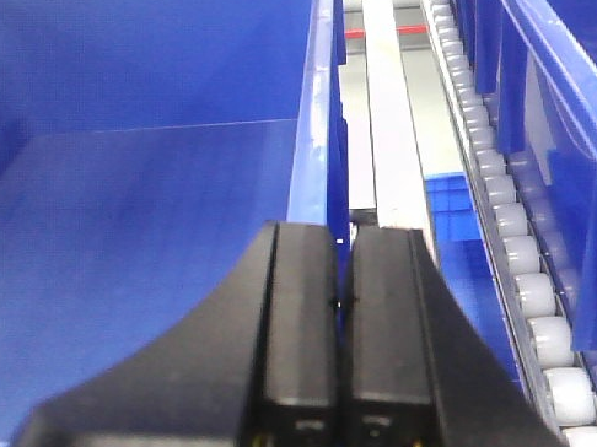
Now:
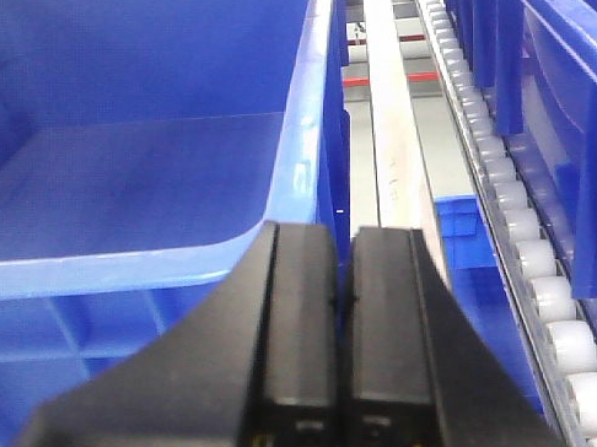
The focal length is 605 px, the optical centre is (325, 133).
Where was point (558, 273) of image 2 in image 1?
[557, 312]
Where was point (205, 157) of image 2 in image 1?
[203, 173]
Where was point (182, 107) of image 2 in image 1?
[177, 115]
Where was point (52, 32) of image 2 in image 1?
[40, 42]
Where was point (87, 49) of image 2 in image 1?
[78, 59]
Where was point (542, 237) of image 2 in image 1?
[541, 270]
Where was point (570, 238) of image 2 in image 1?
[570, 274]
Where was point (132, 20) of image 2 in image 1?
[123, 30]
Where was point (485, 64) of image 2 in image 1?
[487, 70]
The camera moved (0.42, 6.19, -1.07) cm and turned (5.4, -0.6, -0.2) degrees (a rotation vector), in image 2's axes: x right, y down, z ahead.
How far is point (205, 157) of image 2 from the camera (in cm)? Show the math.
In image 1: (203, 173)
Lens distortion: small
Corrected for the turn = (203, 173) rotated by (-5.4, 0.6, 0.2) degrees = (208, 230)
Shift in y = 230 - 157 = 73 px
Pixels from centre = 230 - 133 = 97 px
Depth = (focal length * move down - pixels from centre * move ahead) / shift = (605 * 6.19 - 97 * (-1.07)) / 73 = (3744.95 - (-103.79)) / 73 = 3848.74 / 73 = 52.7 cm
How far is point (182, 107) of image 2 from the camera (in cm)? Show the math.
In image 1: (177, 115)
Lens distortion: small
Corrected for the turn = (177, 115) rotated by (-5.4, 0.6, 0.2) degrees = (183, 172)
Shift in y = 172 - 107 = 65 px
Pixels from centre = 172 - 133 = 39 px
Depth = (focal length * move down - pixels from centre * move ahead) / shift = (605 * 6.19 - 39 * (-1.07)) / 65 = (3744.95 - (-41.73)) / 65 = 3786.68 / 65 = 58.3 cm
